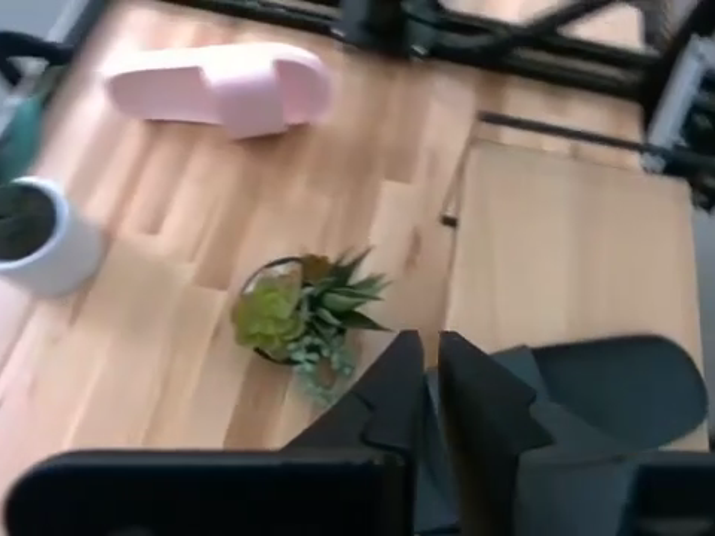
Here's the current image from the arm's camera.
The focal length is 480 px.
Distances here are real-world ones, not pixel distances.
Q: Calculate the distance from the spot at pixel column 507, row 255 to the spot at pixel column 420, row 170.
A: 23.5 cm
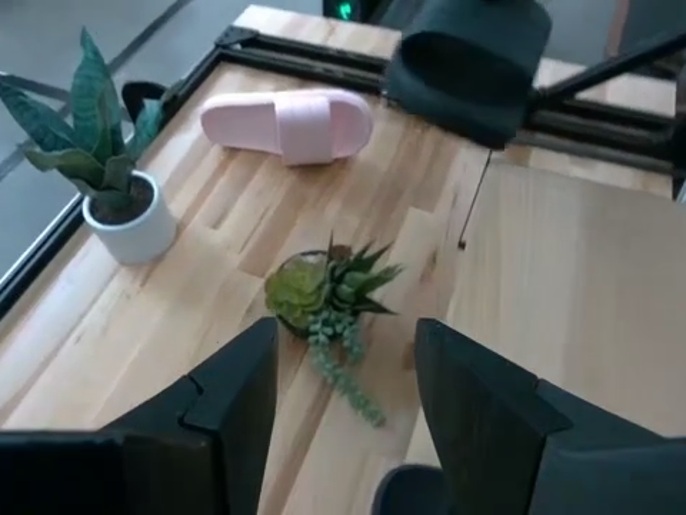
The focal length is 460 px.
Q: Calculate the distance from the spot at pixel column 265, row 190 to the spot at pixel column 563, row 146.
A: 44.2 cm
